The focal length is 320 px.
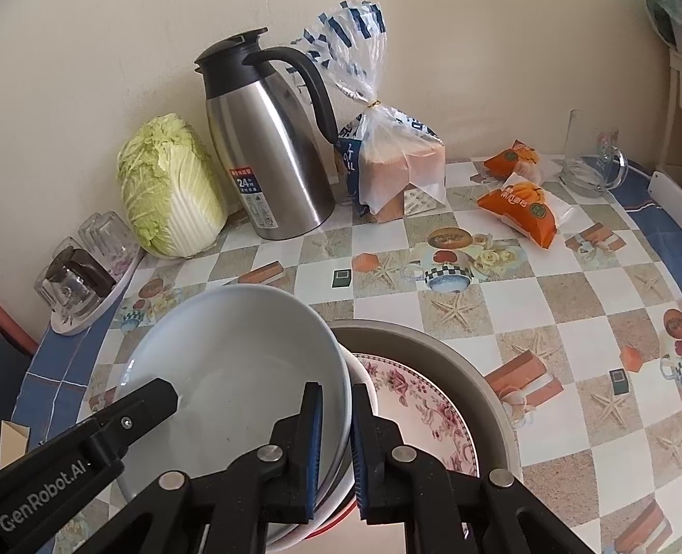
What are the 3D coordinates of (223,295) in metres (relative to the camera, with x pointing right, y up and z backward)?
(-0.055, -0.008, -0.142)

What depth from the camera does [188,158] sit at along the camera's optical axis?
0.357 m

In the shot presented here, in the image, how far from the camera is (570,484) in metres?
0.155

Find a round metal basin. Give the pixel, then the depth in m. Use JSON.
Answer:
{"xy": [432, 342], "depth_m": 0.209}

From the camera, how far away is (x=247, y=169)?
0.354m

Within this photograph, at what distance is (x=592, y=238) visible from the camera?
306 mm

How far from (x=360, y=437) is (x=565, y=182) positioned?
495 mm

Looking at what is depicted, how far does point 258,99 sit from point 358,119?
4.65 inches

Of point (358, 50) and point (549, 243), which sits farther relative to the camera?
point (549, 243)

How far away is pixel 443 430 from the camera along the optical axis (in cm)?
17.8

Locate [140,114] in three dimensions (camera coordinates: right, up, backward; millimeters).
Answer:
(-334, 287, -411)

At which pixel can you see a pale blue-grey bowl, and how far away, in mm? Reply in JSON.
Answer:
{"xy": [230, 373], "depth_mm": 148}

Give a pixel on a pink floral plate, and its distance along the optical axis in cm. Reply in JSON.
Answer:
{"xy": [420, 401], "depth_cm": 19.5}

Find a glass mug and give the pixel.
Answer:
(593, 155)

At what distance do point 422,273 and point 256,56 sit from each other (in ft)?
0.988

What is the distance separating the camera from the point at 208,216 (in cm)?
41.2

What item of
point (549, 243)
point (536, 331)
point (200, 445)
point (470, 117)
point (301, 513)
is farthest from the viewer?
point (470, 117)

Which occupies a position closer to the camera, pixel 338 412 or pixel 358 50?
pixel 338 412

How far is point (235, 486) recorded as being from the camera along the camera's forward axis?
0.058 metres

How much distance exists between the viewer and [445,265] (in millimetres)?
330

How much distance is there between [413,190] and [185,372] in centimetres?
31.3
